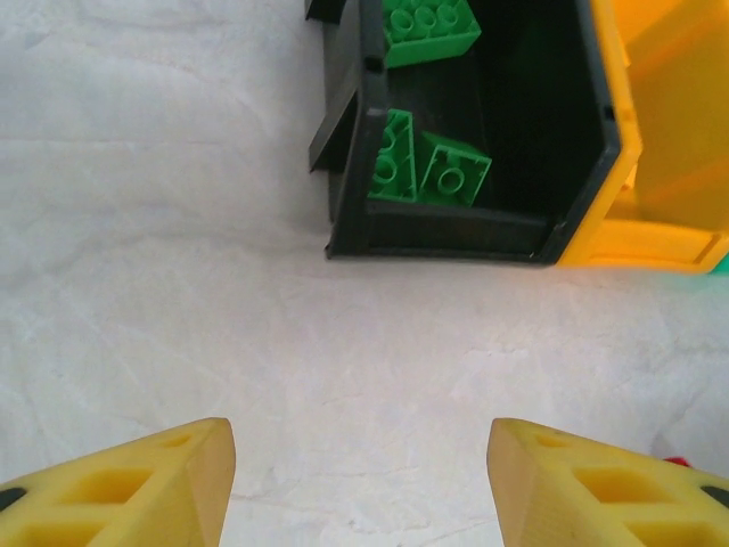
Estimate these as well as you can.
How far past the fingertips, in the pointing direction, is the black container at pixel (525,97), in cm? 18.5
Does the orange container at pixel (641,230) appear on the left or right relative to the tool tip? right
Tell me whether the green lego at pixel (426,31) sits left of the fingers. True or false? False
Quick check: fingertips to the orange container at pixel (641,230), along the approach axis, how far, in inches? 6.0
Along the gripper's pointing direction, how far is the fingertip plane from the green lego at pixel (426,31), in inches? 8.2
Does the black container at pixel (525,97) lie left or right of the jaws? right
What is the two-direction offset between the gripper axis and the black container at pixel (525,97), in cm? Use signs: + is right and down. [8.9, -5.4]
